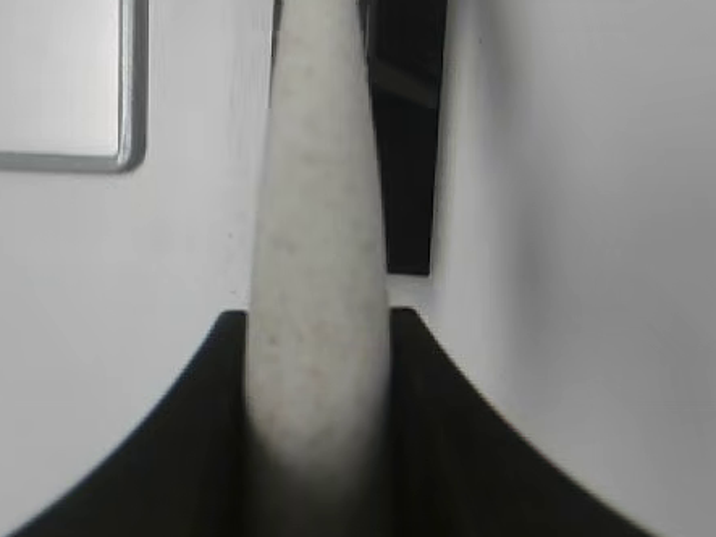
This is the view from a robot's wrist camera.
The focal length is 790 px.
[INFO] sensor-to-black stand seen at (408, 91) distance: 30 cm
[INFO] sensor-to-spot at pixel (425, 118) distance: 36 cm
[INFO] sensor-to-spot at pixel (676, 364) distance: 37 cm
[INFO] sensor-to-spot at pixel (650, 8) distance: 35 cm
